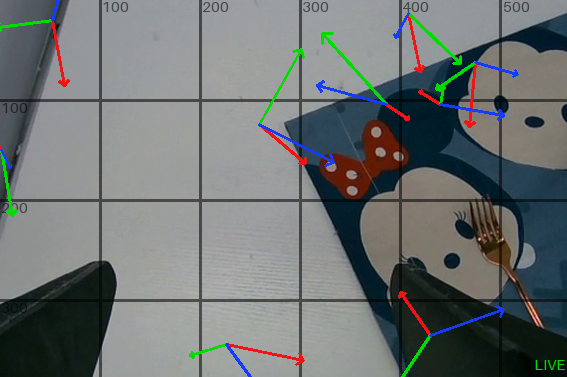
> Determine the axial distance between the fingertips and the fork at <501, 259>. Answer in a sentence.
The forward distance from the fingertips along the gripper's axis to the fork at <501, 259> is 5.5 in.
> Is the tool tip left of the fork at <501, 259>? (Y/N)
Y
